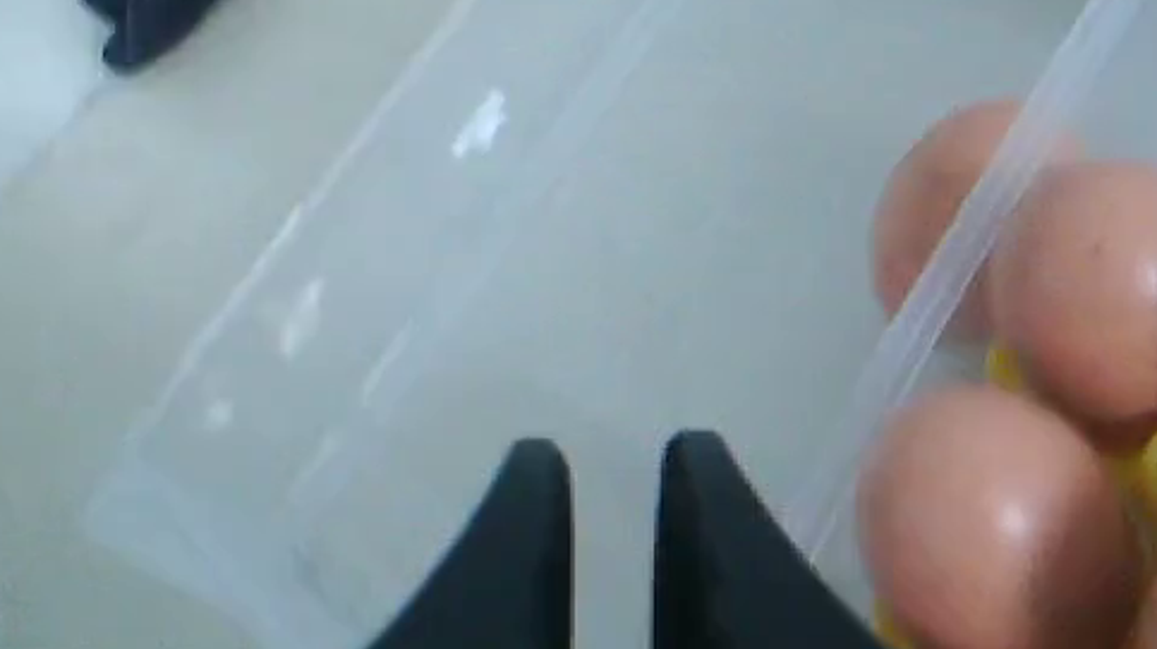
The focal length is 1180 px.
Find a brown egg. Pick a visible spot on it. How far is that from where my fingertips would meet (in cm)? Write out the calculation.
Where the fingertips would meet: at (606, 520), depth ≈ 12.0 cm
Brown egg: at (1002, 554), depth ≈ 18.0 cm
Ahead = object depth - fingertip depth = 18.0 - 12.0 = 6.0 cm
Right of the fingertips ≈ 6.0 cm
Down from the fingertips ≈ 2.1 cm
Total distance = √(ahead² + right² + down²) = √(6.0² + 6.0² + 2.1²) = 8.7 cm
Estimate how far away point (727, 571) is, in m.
0.089
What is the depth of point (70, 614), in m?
0.473
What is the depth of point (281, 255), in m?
0.399
